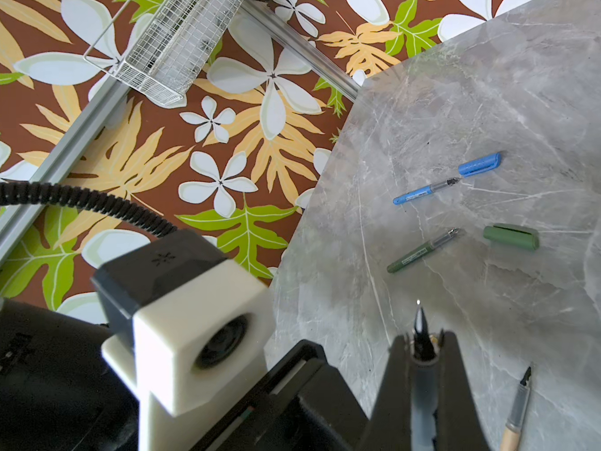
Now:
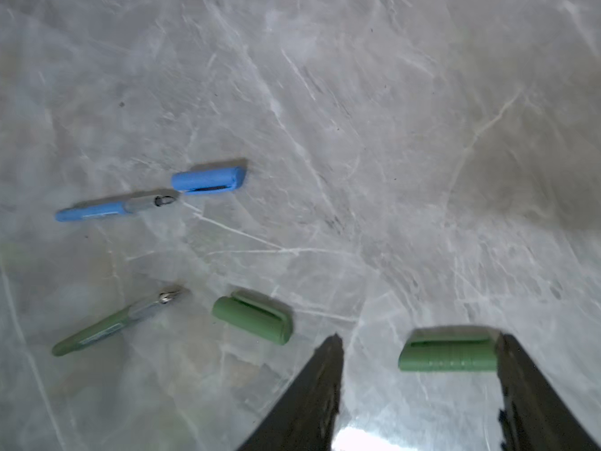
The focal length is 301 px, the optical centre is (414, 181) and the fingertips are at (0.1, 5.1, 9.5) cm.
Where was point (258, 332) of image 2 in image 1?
[515, 241]
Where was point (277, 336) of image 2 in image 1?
[530, 243]
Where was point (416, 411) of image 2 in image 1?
out of view
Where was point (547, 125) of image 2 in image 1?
out of view
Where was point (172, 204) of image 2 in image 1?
[455, 184]
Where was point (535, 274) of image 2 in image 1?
out of view
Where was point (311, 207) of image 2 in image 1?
[549, 167]
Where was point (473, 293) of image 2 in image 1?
out of view
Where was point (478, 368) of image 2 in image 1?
out of view
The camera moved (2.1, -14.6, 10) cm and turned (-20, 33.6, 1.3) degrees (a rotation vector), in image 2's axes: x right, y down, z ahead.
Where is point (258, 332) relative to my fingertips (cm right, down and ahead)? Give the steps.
In image 1: (515, 241)
Lens distortion: small
Without the rotation = (515, 241) rotated by (20, -33.6, -1.3) degrees = (331, 131)
Disparity in y = 131 - 332 = -201 px
Pixels from centre = 131 - 181 = -50 px
Depth = (focal length · move down - pixels from centre · move ahead) / disparity = (301 · (-14.6) - (-50) · 10) / (-201) = (-4394.6 - (-500)) / (-201) = -3894.6 / (-201) = 19.4 cm
Right of the camera ≈ -10.1 cm
Down from the camera ≈ 9.0 cm
From the fingertips = (right, down, depth) - fingertips = (-10.1, 9.0, 19.4) - (0.1, 5.1, 9.5) = (-10.2, 3.9, 9.9) cm
Between the fingers? no
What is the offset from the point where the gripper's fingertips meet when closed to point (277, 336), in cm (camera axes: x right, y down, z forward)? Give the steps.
In image 1: (530, 243)
Lens distortion: small
Without the rotation = (530, 243) rotated by (20, -33.6, -1.3) degrees = (345, 133)
Disparity in y = 133 - 336 = -203 px
Pixels from centre = 133 - 181 = -48 px
Depth = (focal length · move down - pixels from centre · move ahead) / disparity = (301 · (-14.6) - (-48) · 10) / (-203) = (-4394.6 - (-480)) / (-203) = -3914.6 / (-203) = 19.3 cm
Right of the camera ≈ -8.8 cm
Down from the camera ≈ 9.3 cm
From the fingertips = (right, down, depth) - fingertips = (-8.8, 9.3, 19.3) - (0.1, 5.1, 9.5) = (-8.9, 4.2, 9.8) cm
Between the fingers? no
